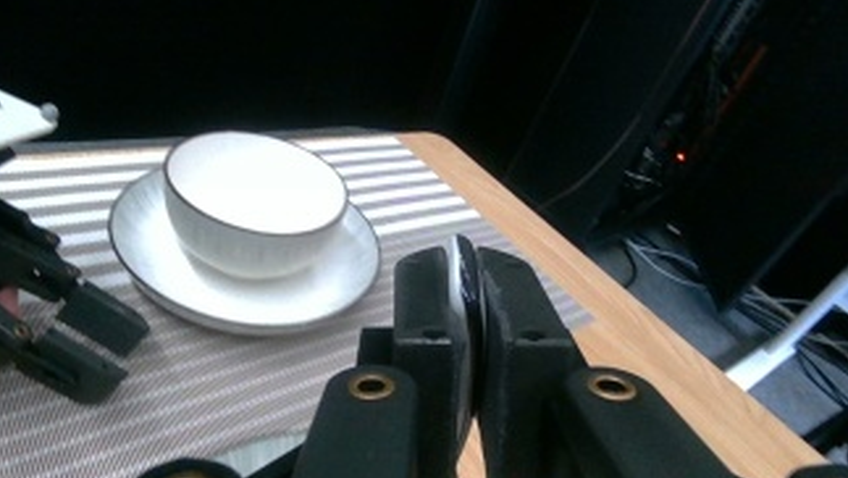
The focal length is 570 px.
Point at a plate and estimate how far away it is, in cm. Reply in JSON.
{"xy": [245, 305], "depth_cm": 36.7}
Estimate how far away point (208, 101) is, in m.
1.358
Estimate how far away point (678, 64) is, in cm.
126.7
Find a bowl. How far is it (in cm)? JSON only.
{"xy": [255, 195], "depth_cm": 40.2}
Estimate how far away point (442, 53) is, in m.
1.465
